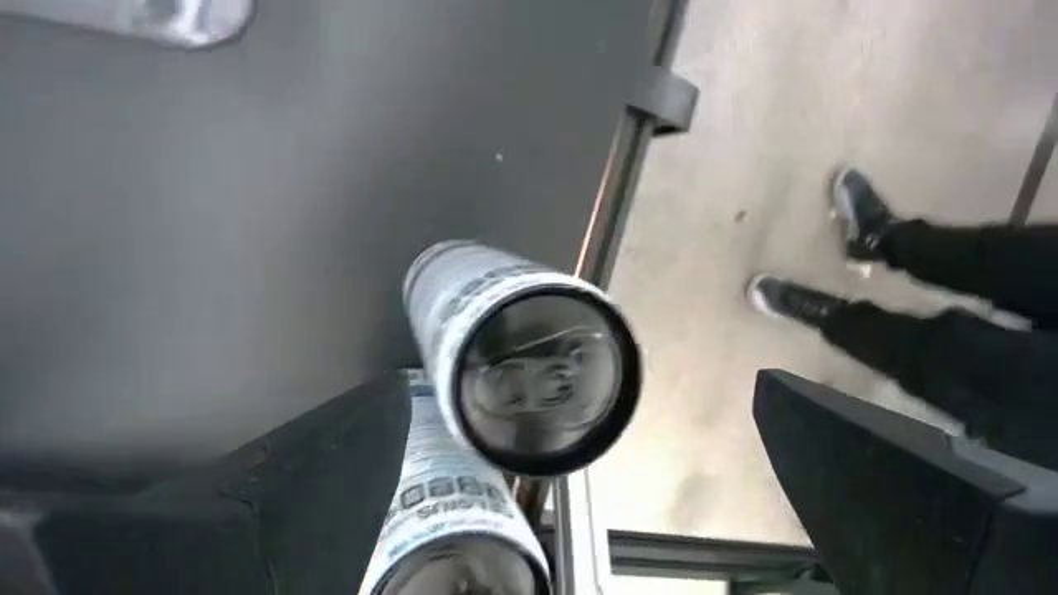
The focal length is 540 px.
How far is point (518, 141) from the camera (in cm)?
29.3
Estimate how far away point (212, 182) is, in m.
0.25
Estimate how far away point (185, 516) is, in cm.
5.2
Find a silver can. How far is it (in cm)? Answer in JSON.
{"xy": [523, 336], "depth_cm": 15.3}
